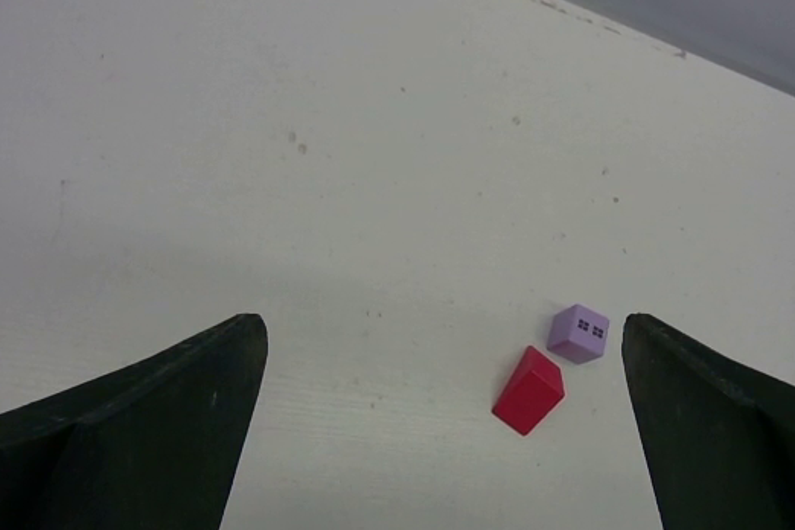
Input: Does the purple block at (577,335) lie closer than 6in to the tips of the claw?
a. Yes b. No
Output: b
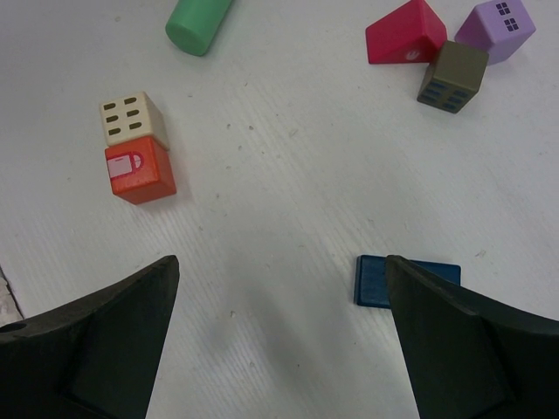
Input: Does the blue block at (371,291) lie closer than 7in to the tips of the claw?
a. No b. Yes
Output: b
